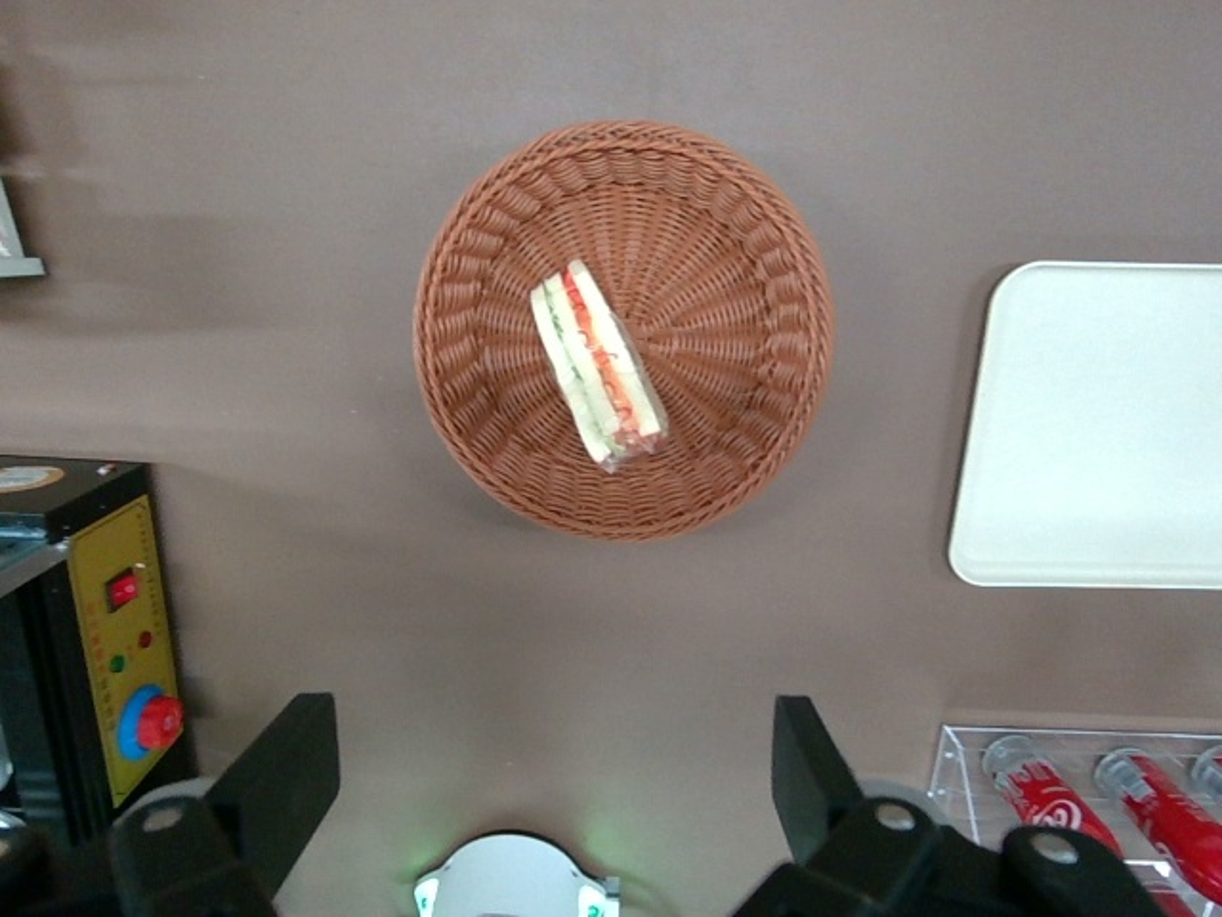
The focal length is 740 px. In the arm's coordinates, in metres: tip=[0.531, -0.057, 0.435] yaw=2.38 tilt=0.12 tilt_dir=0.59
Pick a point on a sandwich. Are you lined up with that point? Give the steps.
Sandwich: at (600, 365)
Spot straight below the gripper: (606, 410)
Gap right in the image ≈ -0.004 m
Gap up in the image ≈ 0.025 m
Image right, in the arm's axes = (cos(yaw), sin(yaw)) = (cos(2.38), sin(2.38)) = (-0.724, 0.690)
Image up, in the arm's axes = (-sin(yaw), cos(yaw)) = (-0.690, -0.724)
Move = gap right × image right + gap up × image up = -0.004 × (-0.724, 0.690) + 0.025 × (-0.690, -0.724) = (-0.014, -0.021) m
Target = tip + move = (0.531, -0.057) + (-0.014, -0.021) = (0.517, -0.078) m
Length of the move = √((-0.014)² + (-0.021)²) = 0.025 m
Lined up (within 0.02 m)? 0.025 ≥ 0.02, so no
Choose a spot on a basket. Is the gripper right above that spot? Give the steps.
Basket: at (764, 440)
Spot straight below the gripper: (606, 410)
Gap right in the image ≈ 0.114 m
Gap up in the image ≈ -0.039 m
Image right, in the arm's axes = (cos(yaw), sin(yaw)) = (cos(2.38), sin(2.38)) = (-0.724, 0.690)
Image up, in the arm's axes = (-sin(yaw), cos(yaw)) = (-0.690, -0.724)
Move = gap right × image right + gap up × image up = 0.114 × (-0.724, 0.690) + (-0.039) × (-0.690, -0.724) = (-0.056, 0.107) m
Target = tip + move = (0.531, -0.057) + (-0.056, 0.107) = (0.475, 0.050) m
Length of the move = √((-0.056)² + 0.107²) = 0.121 m
Lined up (within 0.02 m)? 0.121 ≥ 0.02, so no
